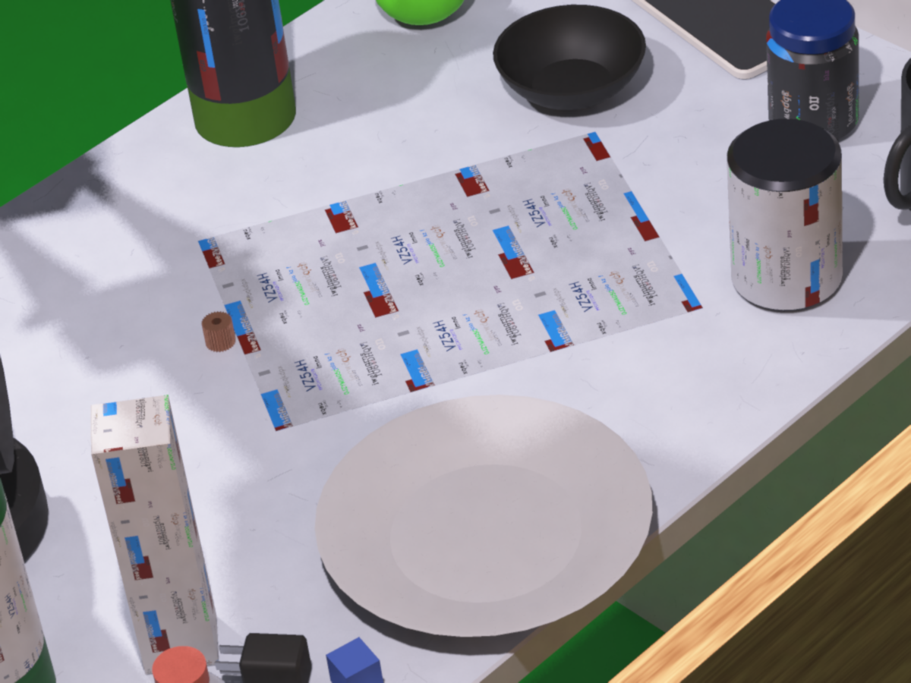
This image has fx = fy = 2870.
The z-distance from the camera to the plate at 483,515 is 1.78 m.
The z-distance from the camera to the box at 153,527 is 1.63 m.
The z-distance from the camera to the gear at 219,332 is 1.91 m.
The z-distance from the camera to the bowl at 569,55 is 2.13 m.
